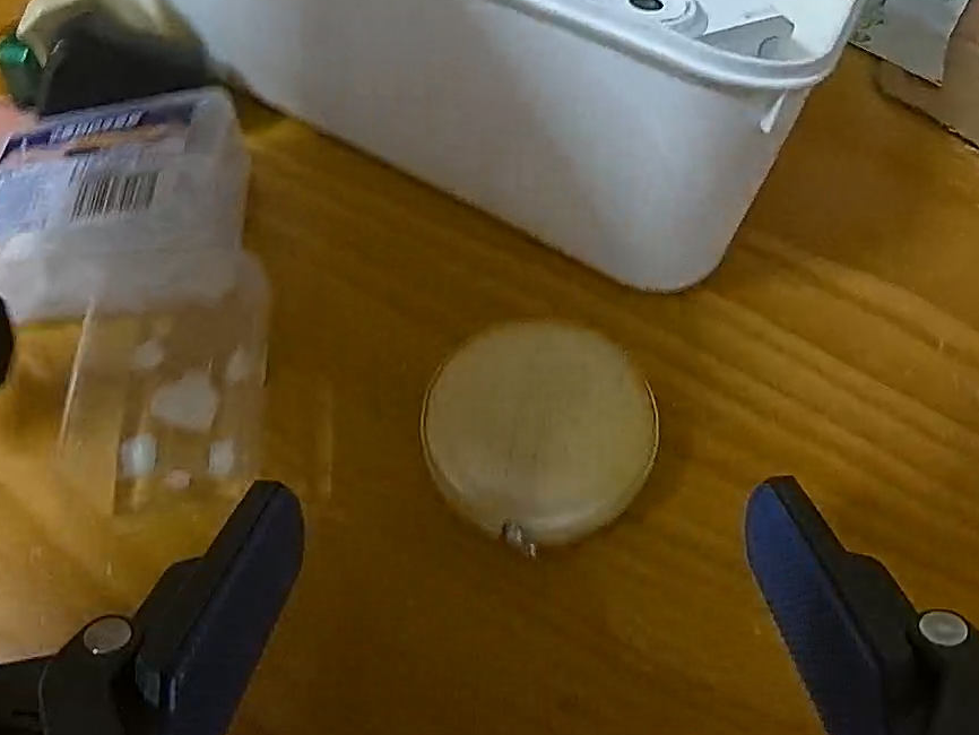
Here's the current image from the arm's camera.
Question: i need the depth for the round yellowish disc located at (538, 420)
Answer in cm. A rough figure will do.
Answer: Somewhere near 15cm.

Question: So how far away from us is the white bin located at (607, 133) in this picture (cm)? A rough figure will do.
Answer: Around 15cm.

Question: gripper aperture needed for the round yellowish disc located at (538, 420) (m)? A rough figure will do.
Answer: Somewhere near 0.05m.

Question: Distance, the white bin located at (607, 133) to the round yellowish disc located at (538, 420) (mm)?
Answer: Roughly 65mm.

